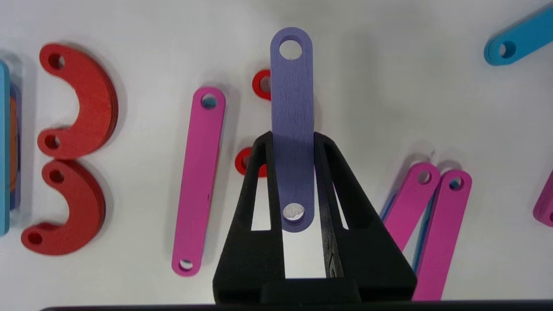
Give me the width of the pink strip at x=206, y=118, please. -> Around 2.1 centimetres.
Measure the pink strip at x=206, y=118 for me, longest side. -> Around 12.9 centimetres.
